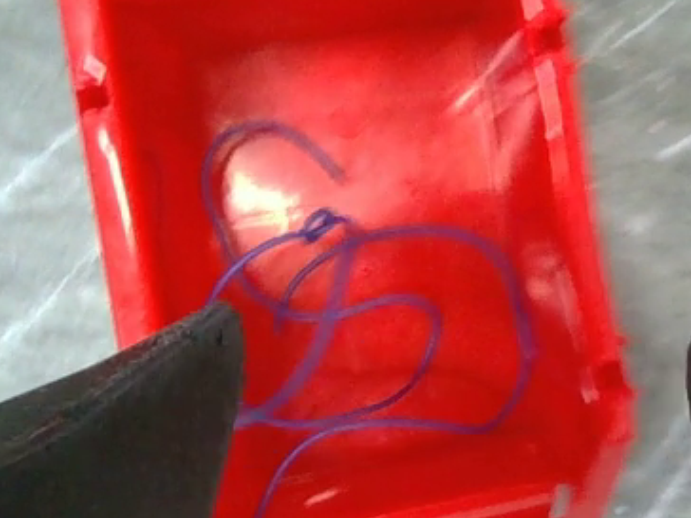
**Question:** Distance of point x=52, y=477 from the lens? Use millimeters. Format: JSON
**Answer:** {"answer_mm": 93}

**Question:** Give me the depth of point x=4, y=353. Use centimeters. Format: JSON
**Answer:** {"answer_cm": 30.1}

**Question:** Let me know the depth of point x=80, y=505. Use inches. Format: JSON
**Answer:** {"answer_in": 3.9}

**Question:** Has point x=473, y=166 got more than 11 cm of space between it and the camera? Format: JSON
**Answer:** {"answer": true}

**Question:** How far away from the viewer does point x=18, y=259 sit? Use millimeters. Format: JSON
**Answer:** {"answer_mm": 300}

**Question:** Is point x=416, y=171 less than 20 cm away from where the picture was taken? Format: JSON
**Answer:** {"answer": false}

